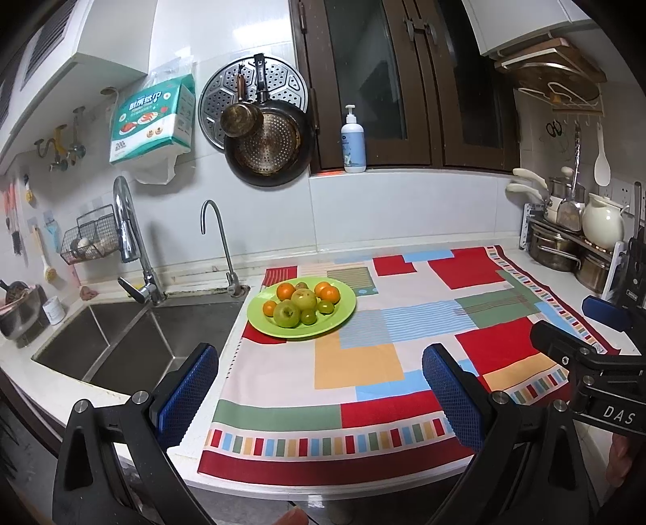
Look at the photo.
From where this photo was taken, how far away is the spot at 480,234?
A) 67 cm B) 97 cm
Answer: A
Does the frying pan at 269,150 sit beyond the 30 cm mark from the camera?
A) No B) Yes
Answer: B
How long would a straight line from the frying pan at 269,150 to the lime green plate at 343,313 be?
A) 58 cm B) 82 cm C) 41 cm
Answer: C
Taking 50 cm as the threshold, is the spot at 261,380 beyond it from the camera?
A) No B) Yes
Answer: A
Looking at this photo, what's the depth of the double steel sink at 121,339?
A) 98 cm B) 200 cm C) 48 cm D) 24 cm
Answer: C
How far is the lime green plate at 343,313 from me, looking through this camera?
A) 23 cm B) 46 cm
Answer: B
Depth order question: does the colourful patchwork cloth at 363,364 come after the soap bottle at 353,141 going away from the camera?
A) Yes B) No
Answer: B
